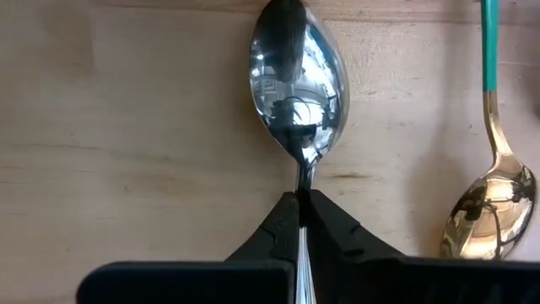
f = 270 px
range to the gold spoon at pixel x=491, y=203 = 110 millimetres.
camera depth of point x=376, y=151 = 116 millimetres.
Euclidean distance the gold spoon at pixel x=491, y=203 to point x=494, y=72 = 55 millimetres.
